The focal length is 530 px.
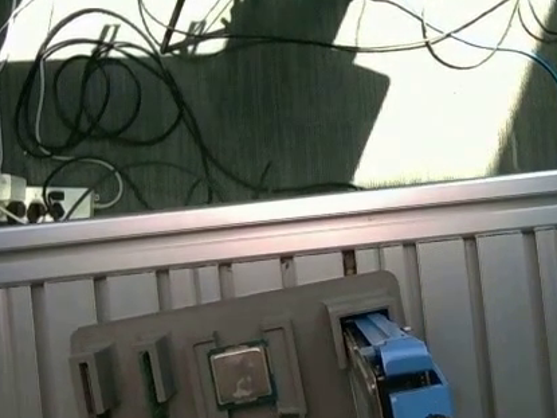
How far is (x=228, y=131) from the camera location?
1.21m

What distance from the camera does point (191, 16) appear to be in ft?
4.06

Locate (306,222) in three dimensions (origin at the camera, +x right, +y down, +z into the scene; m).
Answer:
(0.019, 0.009, 0.347)

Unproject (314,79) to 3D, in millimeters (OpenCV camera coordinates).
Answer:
(84, -289, 1204)

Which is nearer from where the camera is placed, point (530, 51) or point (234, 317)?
point (234, 317)

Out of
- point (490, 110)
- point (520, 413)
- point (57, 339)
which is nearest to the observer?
point (520, 413)

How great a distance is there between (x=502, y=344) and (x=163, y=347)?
214 millimetres

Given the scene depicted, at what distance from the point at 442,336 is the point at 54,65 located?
117.6 centimetres

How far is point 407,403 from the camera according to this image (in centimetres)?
17.8

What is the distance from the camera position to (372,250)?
33.9 cm

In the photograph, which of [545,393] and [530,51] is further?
[530,51]

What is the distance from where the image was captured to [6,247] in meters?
0.35

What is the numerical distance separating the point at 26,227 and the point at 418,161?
0.95 metres

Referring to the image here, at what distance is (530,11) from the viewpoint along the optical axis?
1.18 meters

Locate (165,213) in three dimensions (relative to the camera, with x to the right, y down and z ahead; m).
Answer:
(-0.072, 0.003, 0.351)

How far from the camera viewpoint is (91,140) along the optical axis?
123.5 centimetres

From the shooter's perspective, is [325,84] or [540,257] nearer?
[540,257]

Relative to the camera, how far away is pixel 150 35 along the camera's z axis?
124.0 cm

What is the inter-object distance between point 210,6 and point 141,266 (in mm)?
1016

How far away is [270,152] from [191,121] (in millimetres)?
190

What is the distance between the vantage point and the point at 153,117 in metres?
1.23

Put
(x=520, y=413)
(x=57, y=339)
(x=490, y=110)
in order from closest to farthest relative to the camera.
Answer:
(x=520, y=413) < (x=57, y=339) < (x=490, y=110)

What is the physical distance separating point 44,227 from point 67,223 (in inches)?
0.57
